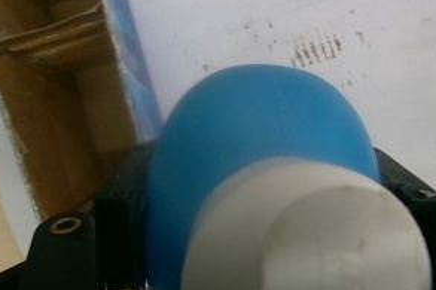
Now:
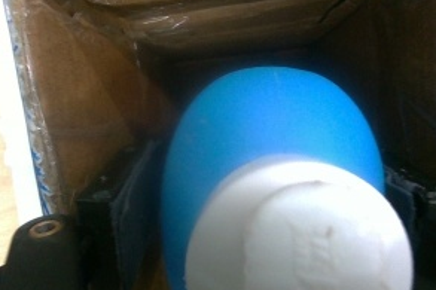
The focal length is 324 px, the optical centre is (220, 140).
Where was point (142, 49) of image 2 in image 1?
[39, 66]
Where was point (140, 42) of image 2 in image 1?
[37, 63]
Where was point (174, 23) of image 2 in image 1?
[50, 52]
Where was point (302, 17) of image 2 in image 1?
[105, 41]
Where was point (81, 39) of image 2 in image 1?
[6, 63]
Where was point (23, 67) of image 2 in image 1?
out of view
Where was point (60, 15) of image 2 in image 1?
out of view
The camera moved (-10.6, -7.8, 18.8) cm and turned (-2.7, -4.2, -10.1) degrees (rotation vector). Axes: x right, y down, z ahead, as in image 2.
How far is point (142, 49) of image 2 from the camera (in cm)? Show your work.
In image 1: (39, 66)
Lens distortion: small
Without the rotation = (39, 66) rotated by (2.7, 4.2, 10.1) degrees = (83, 25)
Disparity in x = 83 - 142 = -59 px
Pixels from centre = 83 - 220 = -137 px
Depth = (focal length × move right - pixels from centre × move ahead) / disparity = (324 × (-10.6) - (-137) × 18.8) / (-59) = (-3434.4 - (-2575.6)) / (-59) = -858.8 / (-59) = 14.6 cm
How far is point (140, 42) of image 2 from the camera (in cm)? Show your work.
In image 1: (37, 63)
Lens distortion: small
Without the rotation = (37, 63) rotated by (2.7, 4.2, 10.1) degrees = (82, 21)
Disparity in x = 82 - 140 = -58 px
Pixels from centre = 82 - 220 = -138 px
Depth = (focal length × move right - pixels from centre × move ahead) / disparity = (324 × (-10.6) - (-138) × 18.8) / (-58) = (-3434.4 - (-2594.4)) / (-58) = -840 / (-58) = 14.5 cm
